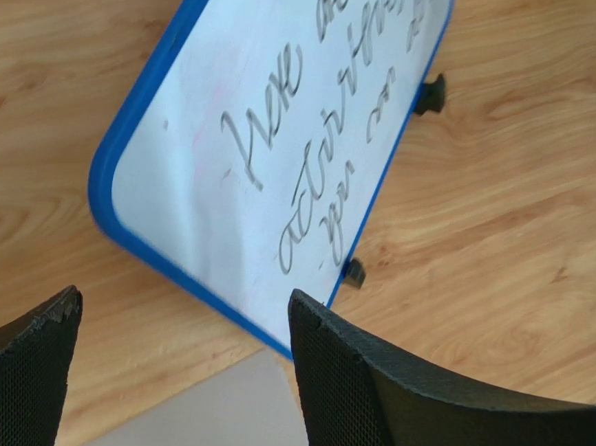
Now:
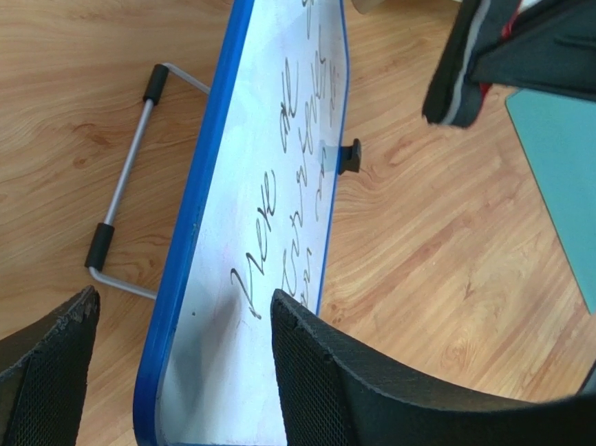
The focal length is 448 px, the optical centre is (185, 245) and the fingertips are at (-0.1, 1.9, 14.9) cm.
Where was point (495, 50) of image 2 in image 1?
out of view
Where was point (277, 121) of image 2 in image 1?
[312, 1]
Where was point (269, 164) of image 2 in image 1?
[294, 39]
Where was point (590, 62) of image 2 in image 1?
out of view
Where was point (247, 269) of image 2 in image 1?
[247, 129]
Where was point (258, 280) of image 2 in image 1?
[261, 149]
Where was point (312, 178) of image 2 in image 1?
[365, 91]
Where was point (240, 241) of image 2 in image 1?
[240, 93]
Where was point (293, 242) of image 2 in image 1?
[324, 141]
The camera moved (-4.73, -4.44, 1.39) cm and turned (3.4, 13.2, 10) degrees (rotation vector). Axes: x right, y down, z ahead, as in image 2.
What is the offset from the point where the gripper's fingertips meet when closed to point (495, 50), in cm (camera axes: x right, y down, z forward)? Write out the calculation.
Same point in image 1: out of view, so can't triangulate
Estimated depth ≈ 21.6 cm
Right of the camera ≈ 15.2 cm
Down from the camera ≈ -9.6 cm
From the fingertips = (right, down, depth) - fingertips = (15.2, -9.6, 21.6) - (-0.1, 1.9, 14.9) = (15.3, -11.5, 6.7) cm
Between the fingers? no
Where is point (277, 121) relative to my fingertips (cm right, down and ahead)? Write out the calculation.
Same point in image 1: (312, 1)
Lens distortion: small
With the camera's turn undone = (312, 1) rotated by (-3.4, -13.2, -10) degrees = (165, 32)
Shift in x = 165 - 277 = -112 px
Pixels from centre = 165 - 185 = -20 px
Depth = (focal length · move right - pixels from centre · move ahead) / shift = (448 · (-4.73) - (-20) · 1.39) / (-112) = (-2119.04 - (-27.8)) / (-112) = -2091.24 / (-112) = 18.7 cm
Right of the camera = (x - centre x) · depth / focal length = (277 - 185) · 18.7 / 448 = 3.8 cm
Down from the camera = (y - centre y) · depth / focal length = (121 - 245) · 18.7 / 448 = -5.2 cm
From the fingertips = (right, down, depth) - fingertips = (3.8, -5.2, 18.7) - (-0.1, 1.9, 14.9) = (3.9, -7.1, 3.8) cm
Between the fingers? no
